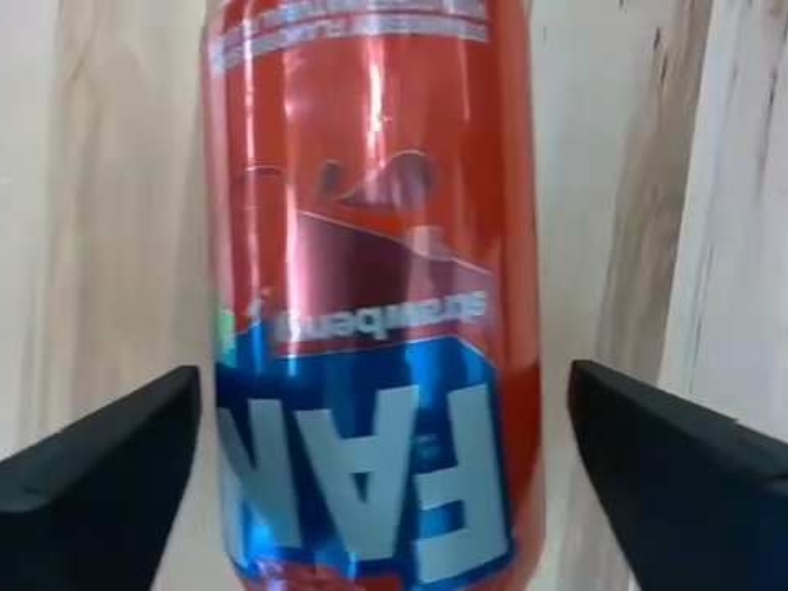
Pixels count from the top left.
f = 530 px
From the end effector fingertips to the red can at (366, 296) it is 1.5 inches.
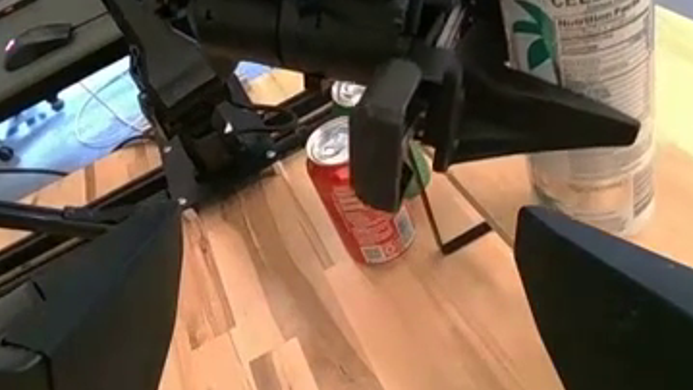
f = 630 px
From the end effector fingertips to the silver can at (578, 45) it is 6.6 inches.
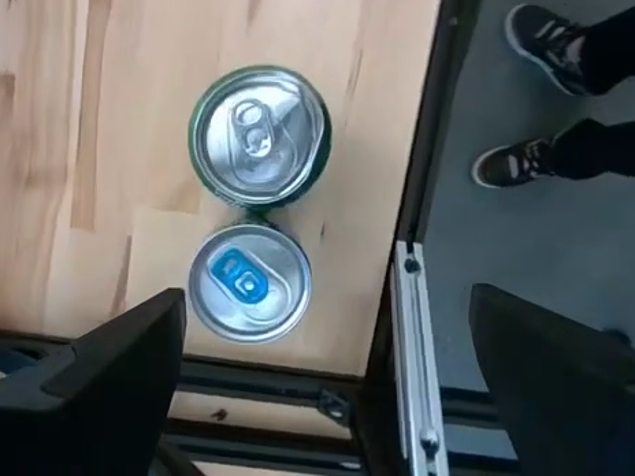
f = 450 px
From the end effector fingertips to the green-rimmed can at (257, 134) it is 3.7 inches.
